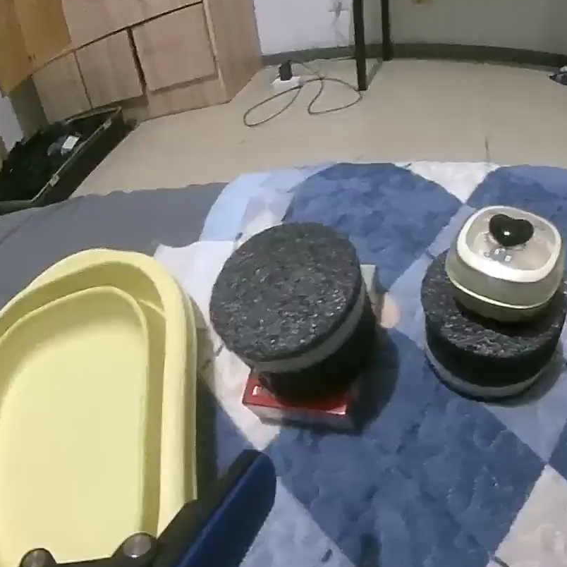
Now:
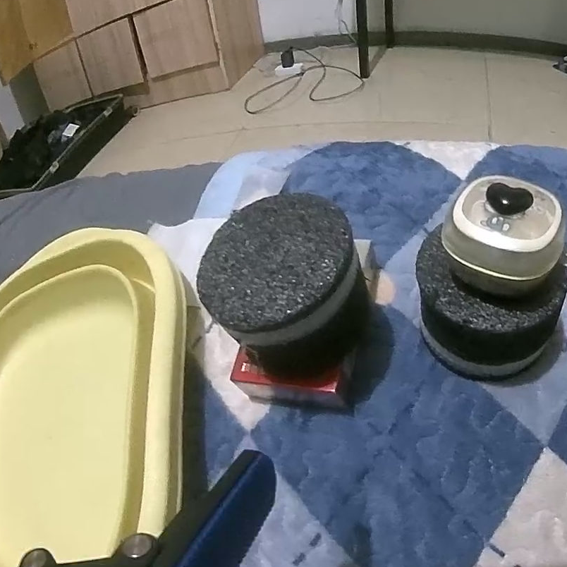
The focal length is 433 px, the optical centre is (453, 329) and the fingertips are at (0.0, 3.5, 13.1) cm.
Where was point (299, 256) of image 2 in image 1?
[310, 286]
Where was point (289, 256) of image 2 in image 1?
[300, 286]
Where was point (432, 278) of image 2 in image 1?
[437, 305]
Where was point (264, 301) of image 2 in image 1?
[277, 330]
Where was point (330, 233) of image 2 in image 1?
[339, 263]
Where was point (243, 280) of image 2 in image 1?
[255, 309]
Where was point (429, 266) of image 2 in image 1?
[433, 293]
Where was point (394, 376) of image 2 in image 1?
[400, 398]
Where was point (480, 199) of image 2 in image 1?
[483, 230]
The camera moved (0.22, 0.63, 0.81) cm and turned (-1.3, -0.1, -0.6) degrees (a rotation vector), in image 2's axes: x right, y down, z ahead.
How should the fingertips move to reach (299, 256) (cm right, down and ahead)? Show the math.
Same point in image 1: (310, 286)
Lens distortion: too large to triangulate
Depth by eye ≈ 15.4 cm
Right of the camera ≈ -5.8 cm
Down from the camera ≈ -2.7 cm
From the fingertips = (right, down, depth) − fingertips = (-5.8, -2.7, 15.4) − (0.0, 3.5, 13.1) = (-5.8, -6.2, 2.3) cm
Between the fingers? no
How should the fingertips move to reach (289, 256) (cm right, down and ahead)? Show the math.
Same point in image 1: (300, 286)
Lens distortion: too large to triangulate
Depth by eye ≈ 15.4 cm
Right of the camera ≈ -6.2 cm
Down from the camera ≈ -2.8 cm
From the fingertips = (right, down, depth) − fingertips = (-6.2, -2.8, 15.4) − (0.0, 3.5, 13.1) = (-6.2, -6.3, 2.3) cm
Between the fingers? no
